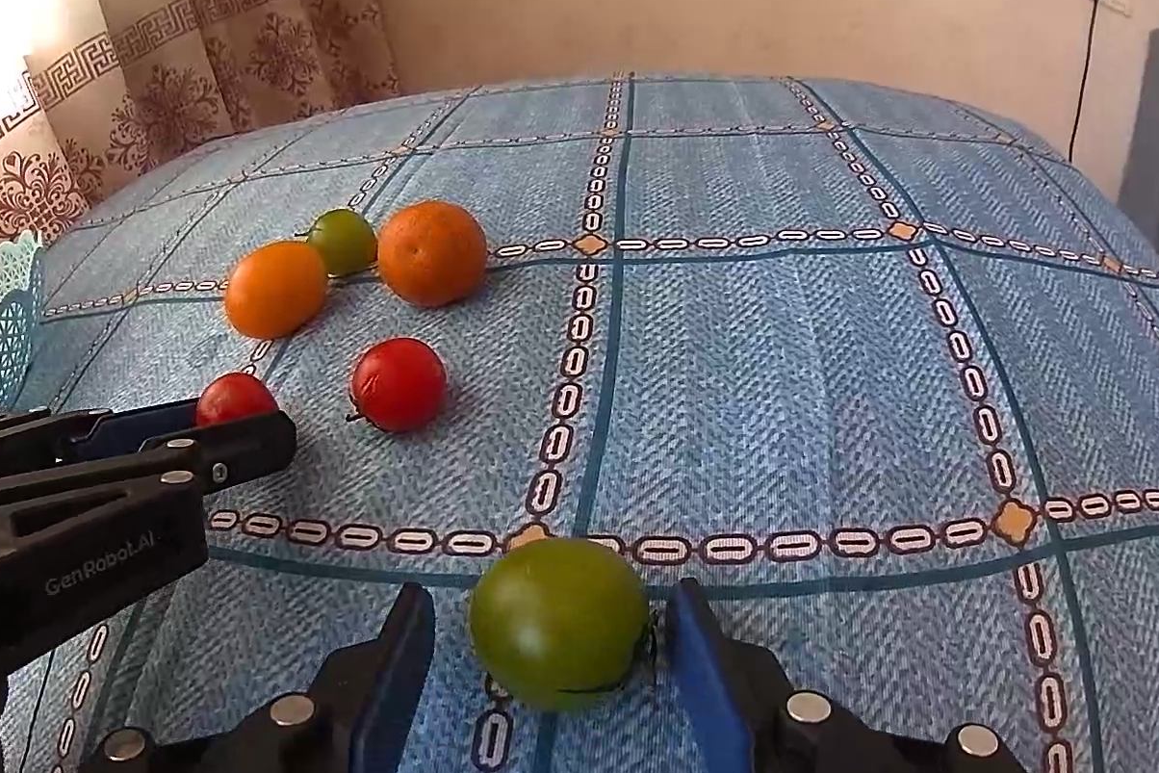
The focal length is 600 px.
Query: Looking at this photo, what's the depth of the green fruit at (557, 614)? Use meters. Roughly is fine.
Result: It's roughly 0.10 m from the lens.
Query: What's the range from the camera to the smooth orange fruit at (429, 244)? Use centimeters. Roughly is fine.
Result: 19 cm.
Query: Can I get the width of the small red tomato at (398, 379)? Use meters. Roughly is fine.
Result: Around 0.03 m across.
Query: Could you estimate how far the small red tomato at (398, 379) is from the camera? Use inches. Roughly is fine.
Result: 6 in.
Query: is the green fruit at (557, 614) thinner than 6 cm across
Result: yep
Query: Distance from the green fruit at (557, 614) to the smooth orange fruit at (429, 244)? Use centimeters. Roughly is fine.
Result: About 14 cm.
